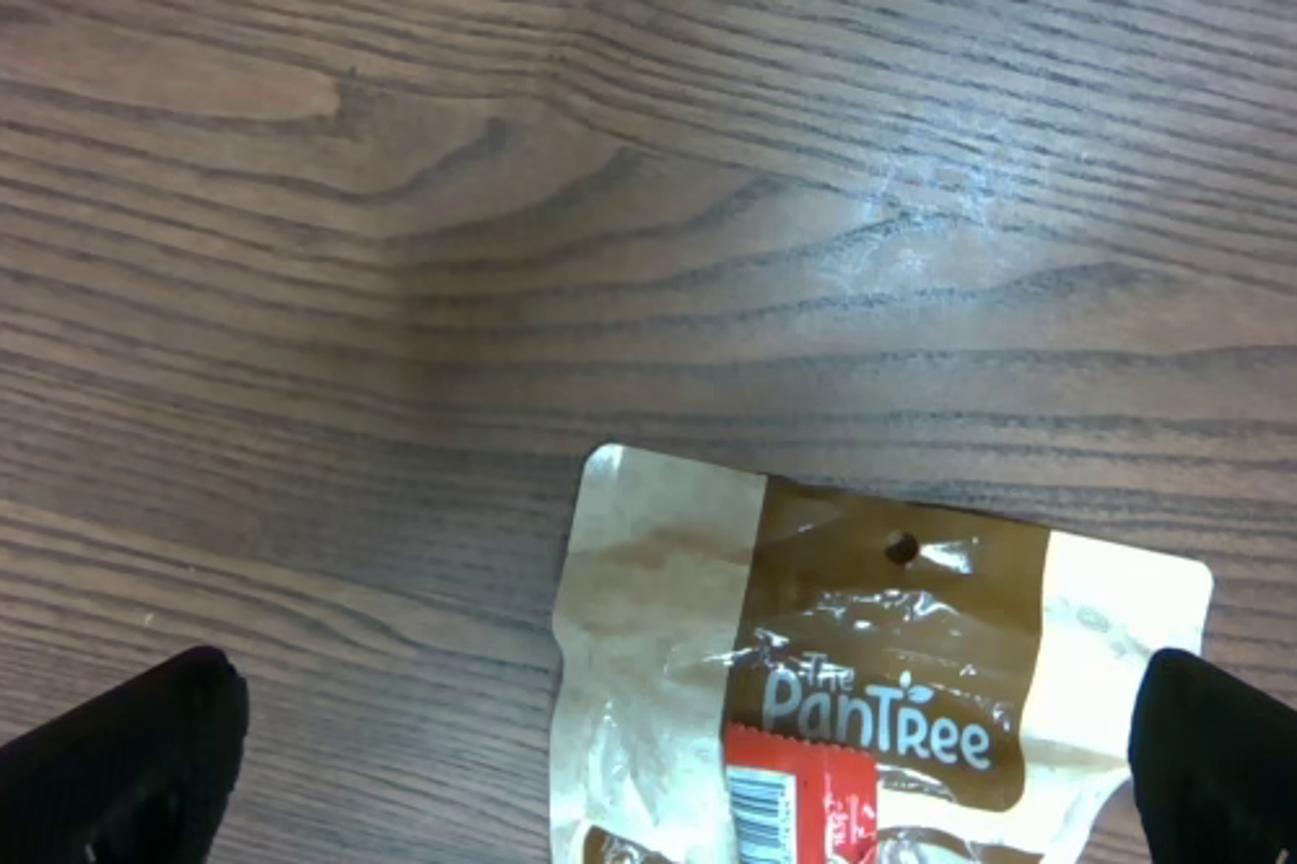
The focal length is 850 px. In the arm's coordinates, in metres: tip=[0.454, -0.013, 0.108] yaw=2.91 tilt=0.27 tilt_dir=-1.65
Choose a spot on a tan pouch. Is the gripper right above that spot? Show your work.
Tan pouch: at (922, 634)
Spot straight below the gripper: (691, 455)
Offset right in the image ≈ 0.054 m
Offset up in the image ≈ -0.038 m
Image right, in the arm's axes = (cos(yaw), sin(yaw)) = (cos(2.91), sin(2.91)) = (-0.973, 0.230)
Image up, in the arm's axes = (-sin(yaw), cos(yaw)) = (-0.230, -0.973)
Move = offset right * image right + offset up * image up = 0.054 * (-0.973, 0.230) + (-0.038) * (-0.230, -0.973) = (-0.044, 0.049) m
Goal = tip + move = (0.454, -0.013) + (-0.044, 0.049) = (0.410, 0.036) m
Length of the move = sqrt((-0.044)^2 + 0.049^2) = 0.066 m
Lined up (within 0.02 m)? 0.066 >= 0.02, so no
